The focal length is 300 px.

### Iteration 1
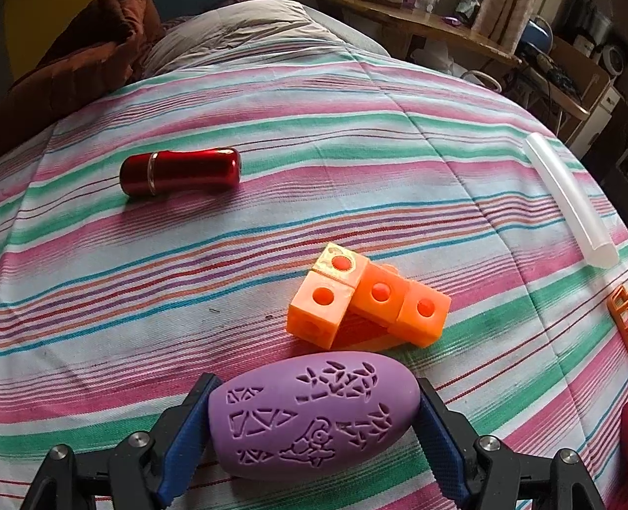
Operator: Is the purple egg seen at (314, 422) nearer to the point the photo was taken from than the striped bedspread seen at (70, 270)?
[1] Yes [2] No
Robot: 1
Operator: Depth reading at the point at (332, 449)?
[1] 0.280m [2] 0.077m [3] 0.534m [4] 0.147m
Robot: 2
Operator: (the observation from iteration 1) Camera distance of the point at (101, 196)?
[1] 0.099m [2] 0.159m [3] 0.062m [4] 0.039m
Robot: 2
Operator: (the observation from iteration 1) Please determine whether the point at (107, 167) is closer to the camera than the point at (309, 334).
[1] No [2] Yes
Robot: 1

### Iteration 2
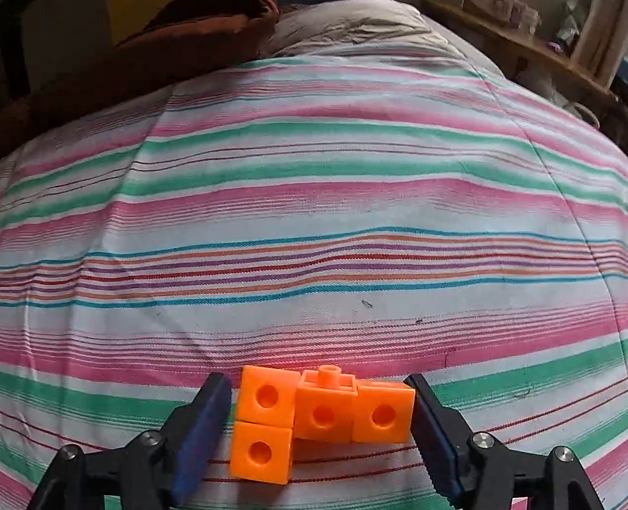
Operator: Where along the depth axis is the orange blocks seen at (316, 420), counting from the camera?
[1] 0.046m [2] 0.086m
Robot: 2
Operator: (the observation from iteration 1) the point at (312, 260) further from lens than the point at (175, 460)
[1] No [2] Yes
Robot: 2
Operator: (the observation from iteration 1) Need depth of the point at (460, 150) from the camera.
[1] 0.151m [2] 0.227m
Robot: 2
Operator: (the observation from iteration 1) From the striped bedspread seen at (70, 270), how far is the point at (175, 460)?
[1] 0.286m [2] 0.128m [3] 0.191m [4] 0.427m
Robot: 2
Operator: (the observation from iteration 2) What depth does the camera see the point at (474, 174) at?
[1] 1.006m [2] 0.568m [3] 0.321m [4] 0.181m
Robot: 4
